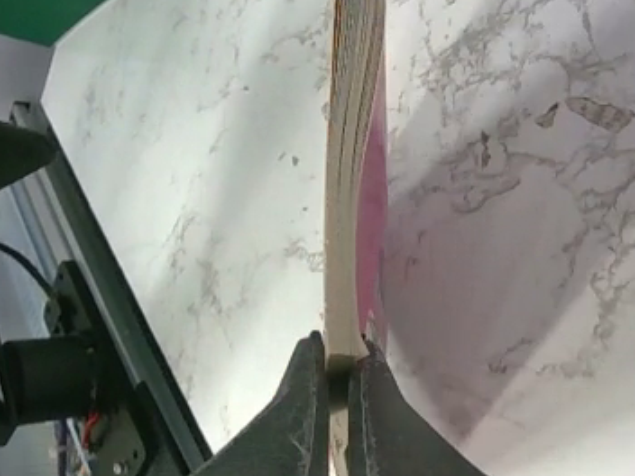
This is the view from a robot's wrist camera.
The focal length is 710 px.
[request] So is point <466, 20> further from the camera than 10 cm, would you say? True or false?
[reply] True.
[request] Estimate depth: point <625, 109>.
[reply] The distance between the camera and point <625, 109> comes out to 24.0 cm.
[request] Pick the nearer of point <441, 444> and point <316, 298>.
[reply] Measured from the camera, the closer of point <441, 444> and point <316, 298> is point <441, 444>.
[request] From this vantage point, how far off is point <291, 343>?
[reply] The distance between the lens and point <291, 343> is 37.8 cm.
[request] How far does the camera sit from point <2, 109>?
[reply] Along the camera's viewing axis, point <2, 109> is 72.5 cm out.
